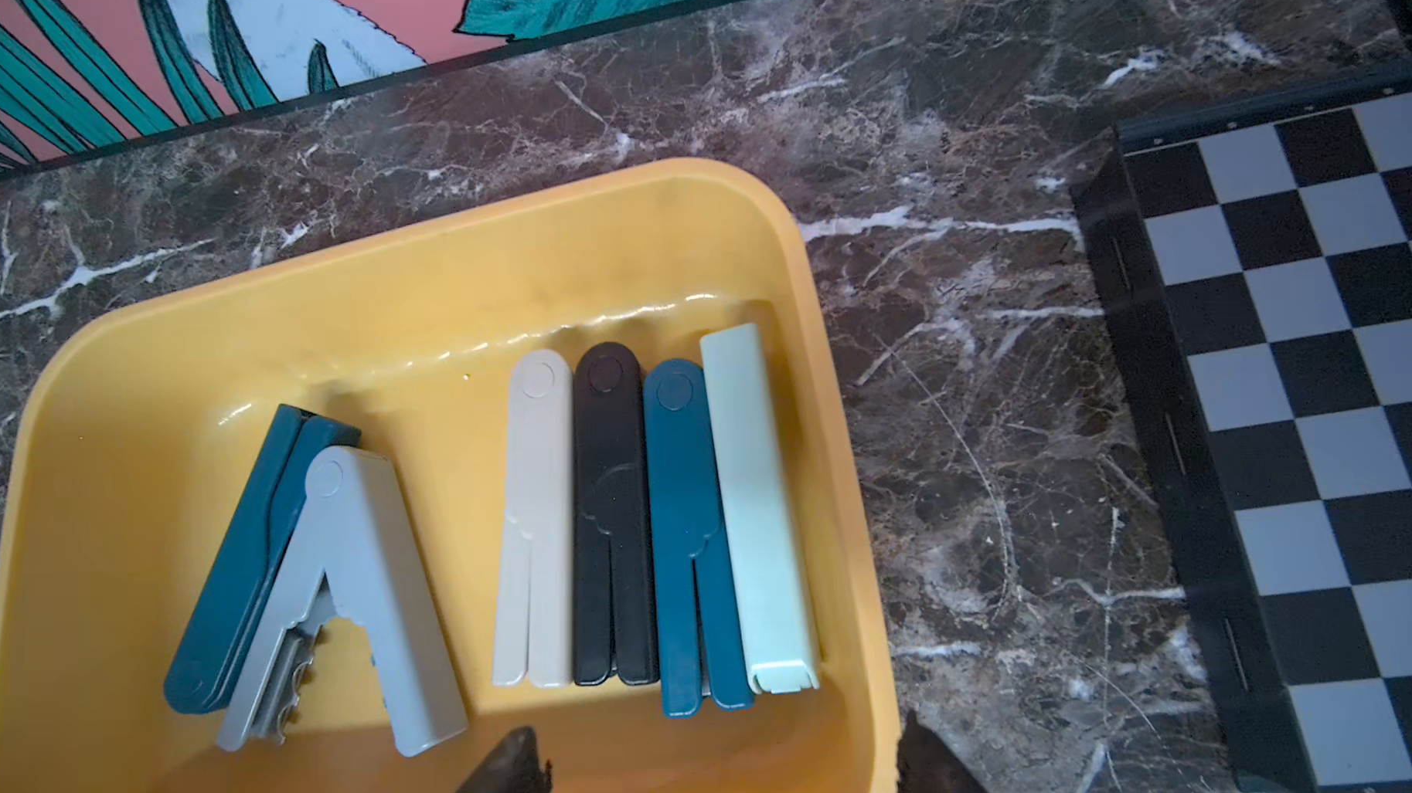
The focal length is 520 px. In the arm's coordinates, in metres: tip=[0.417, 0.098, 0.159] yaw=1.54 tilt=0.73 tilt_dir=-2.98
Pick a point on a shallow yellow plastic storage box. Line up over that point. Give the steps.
Shallow yellow plastic storage box: pixel (852, 540)
Going straight down, the gripper lands at: (763, 670)
Error right in the image ≈ 0.033 m
Error up in the image ≈ 0.042 m
Image right, in the arm's axes = (cos(yaw), sin(yaw)) = (cos(1.54), sin(1.54)) = (0.031, 1.000)
Image up, in the arm's axes = (-sin(yaw), cos(yaw)) = (-1.000, 0.031)
Move = error right × image right + error up × image up = 0.033 × (0.031, 1.000) + 0.042 × (-1.000, 0.031) = (-0.041, 0.034) m
New position = tip + move = (0.417, 0.098) + (-0.041, 0.034) = (0.376, 0.132) m
Distance to move = √((-0.041)² + 0.034²) = 0.053 m
Lined up before moving (within 0.02 m)? 0.053 ≥ 0.02, so no
